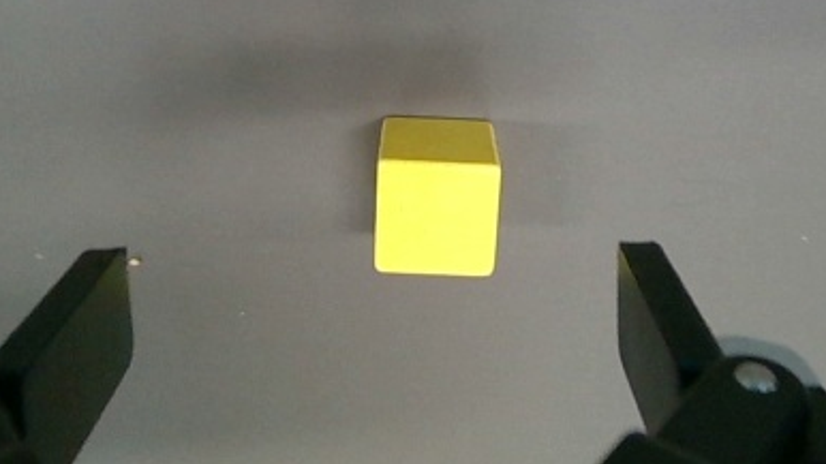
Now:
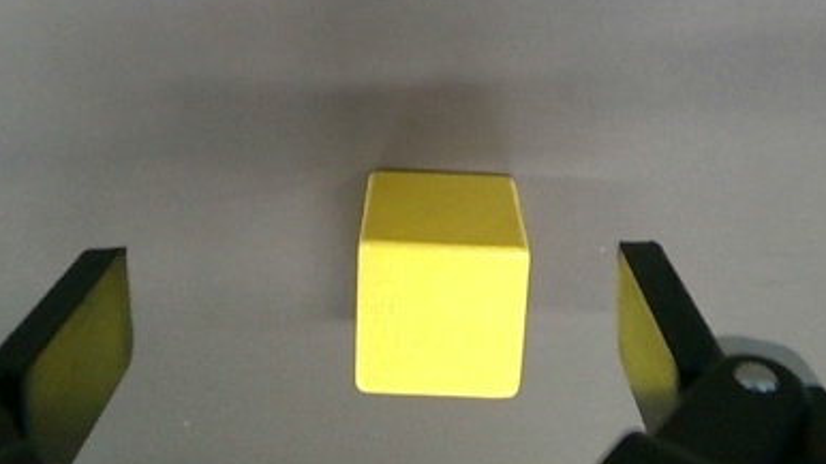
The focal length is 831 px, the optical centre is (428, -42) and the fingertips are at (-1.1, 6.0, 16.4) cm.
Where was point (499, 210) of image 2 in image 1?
[481, 145]
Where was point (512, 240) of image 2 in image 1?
[489, 161]
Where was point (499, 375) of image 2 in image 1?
[479, 260]
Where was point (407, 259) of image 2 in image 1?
[412, 174]
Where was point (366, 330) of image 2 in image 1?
[382, 238]
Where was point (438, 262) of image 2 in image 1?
[435, 176]
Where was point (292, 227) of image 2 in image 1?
[320, 160]
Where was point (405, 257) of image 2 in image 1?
[410, 173]
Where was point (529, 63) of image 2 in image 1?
[512, 28]
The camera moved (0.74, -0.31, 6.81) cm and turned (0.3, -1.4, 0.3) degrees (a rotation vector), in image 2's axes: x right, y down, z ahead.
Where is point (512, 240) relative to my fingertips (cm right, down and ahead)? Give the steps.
Same point in image 1: (489, 161)
Lens distortion: small
With the camera's turn undone = (489, 161) rotated by (-0.3, 1.4, -0.3) degrees = (511, 166)
Shift in y = 166 - 240 = -74 px
Pixels from centre = 166 - (-42) = 208 px
Depth = (focal length × move down - pixels from centre × move ahead) / shift = (831 × (-0.31) - 208 × 6.81) / (-74) = (-257.61 - 1416.48) / (-74) = -1674.09 / (-74) = 22.6 cm
Right of the camera = (x - centre x) × depth / focal length = (512 - 428) × 22.6 / 831 = 2.3 cm
Down from the camera = (y - centre y) × depth / focal length = (240 - (-42)) × 22.6 / 831 = 7.7 cm
From the fingertips = (right, down, depth) - fingertips = (2.3, 7.7, 22.6) - (-1.1, 6.0, 16.4) = (3.4, 1.7, 6.2) cm
Between the fingers? no
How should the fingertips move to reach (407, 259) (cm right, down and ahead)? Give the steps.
Same point in image 1: (412, 174)
Lens distortion: small
With the camera's turn undone = (412, 174) rotated by (-0.3, 1.4, -0.3) degrees = (433, 179)
Shift in y = 179 - 259 = -80 px
Pixels from centre = 179 - (-42) = 221 px
Depth = (focal length × move down - pixels from centre × move ahead) / shift = (831 × (-0.31) - 221 × 6.81) / (-80) = (-257.61 - 1505.01) / (-80) = -1762.62 / (-80) = 22.0 cm
Right of the camera = (x - centre x) × depth / focal length = (407 - 428) × 22.0 / 831 = -0.6 cm
Down from the camera = (y - centre y) × depth / focal length = (259 - (-42)) × 22.0 / 831 = 8.0 cm
From the fingertips = (right, down, depth) - fingertips = (-0.6, 8.0, 22.0) - (-1.1, 6.0, 16.4) = (0.5, 2.0, 5.6) cm
Between the fingers? no
